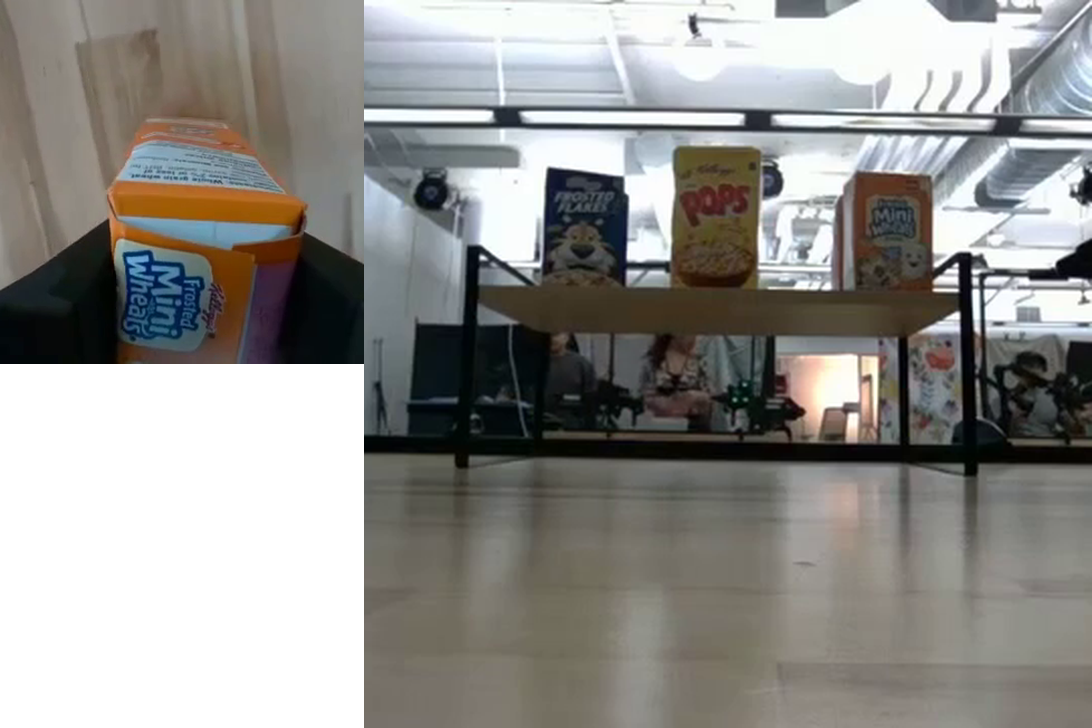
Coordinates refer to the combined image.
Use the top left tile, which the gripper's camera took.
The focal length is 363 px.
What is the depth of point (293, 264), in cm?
7.5
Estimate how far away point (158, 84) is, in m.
0.19
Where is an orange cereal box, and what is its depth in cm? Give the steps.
Pixel: (196, 255)
Endpoints: (111, 241), (301, 241)
Apparent size = 301 - 111 = 190 px
True size ≈ 3.8 cm
Distance = focal length · true size / apparent size = 363 · 3.8 / 190 = 7.3 cm
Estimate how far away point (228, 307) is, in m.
0.07
